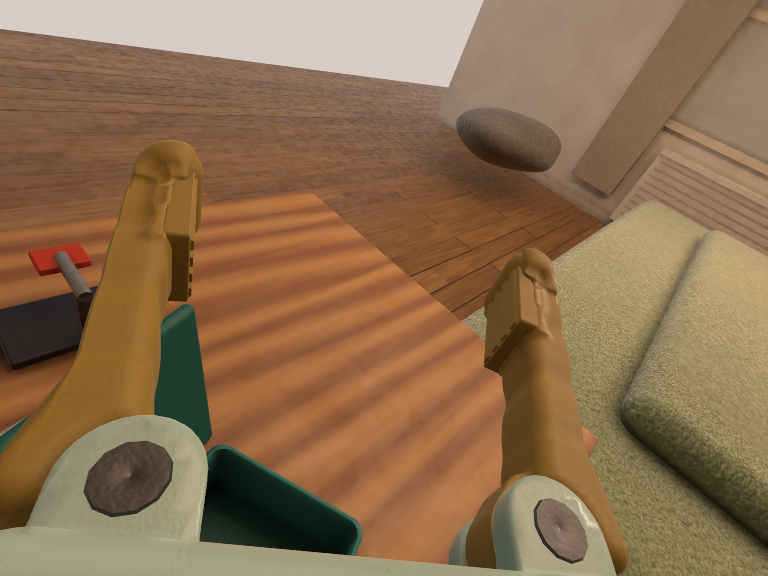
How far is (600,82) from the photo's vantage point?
11.351 ft

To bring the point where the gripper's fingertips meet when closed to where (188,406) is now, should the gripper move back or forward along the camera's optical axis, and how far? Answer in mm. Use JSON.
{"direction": "forward", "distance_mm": 102}

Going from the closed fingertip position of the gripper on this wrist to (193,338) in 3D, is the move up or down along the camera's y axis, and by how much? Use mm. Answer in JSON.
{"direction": "down", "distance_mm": 46}

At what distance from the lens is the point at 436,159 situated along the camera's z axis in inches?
138.01

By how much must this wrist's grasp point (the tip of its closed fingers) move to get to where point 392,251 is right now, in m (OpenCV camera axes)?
(0.053, -0.179, 1.997)

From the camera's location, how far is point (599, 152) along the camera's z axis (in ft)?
11.518

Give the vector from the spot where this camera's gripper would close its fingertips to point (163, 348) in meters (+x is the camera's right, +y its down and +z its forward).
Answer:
(-0.103, 0.048, 0.064)

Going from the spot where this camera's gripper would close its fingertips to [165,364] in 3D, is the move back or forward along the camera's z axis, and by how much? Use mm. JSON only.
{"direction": "forward", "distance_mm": 69}

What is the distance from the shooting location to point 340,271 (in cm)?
58.7

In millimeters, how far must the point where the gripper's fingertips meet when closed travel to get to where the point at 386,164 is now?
3041

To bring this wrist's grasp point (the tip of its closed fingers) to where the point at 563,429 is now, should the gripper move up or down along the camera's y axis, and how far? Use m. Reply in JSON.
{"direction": "down", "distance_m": 0.048}

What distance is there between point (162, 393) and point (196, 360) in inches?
1.00

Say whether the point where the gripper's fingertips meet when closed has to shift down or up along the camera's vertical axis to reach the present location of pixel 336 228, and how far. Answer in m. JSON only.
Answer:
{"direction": "up", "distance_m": 0.083}

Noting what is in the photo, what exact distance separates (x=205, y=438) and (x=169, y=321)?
4.38 inches

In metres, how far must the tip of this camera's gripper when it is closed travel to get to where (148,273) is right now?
0.069

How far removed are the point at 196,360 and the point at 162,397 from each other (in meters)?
0.026

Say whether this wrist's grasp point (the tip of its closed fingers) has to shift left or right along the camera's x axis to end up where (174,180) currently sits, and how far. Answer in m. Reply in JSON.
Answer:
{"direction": "left", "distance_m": 0.047}

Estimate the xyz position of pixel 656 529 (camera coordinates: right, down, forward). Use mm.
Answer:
(418, 370, 607)

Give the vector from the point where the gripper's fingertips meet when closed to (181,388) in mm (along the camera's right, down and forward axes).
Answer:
(-107, 75, 89)

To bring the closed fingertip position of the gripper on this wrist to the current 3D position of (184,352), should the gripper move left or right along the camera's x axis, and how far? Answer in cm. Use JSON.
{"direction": "left", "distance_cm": 10.1}
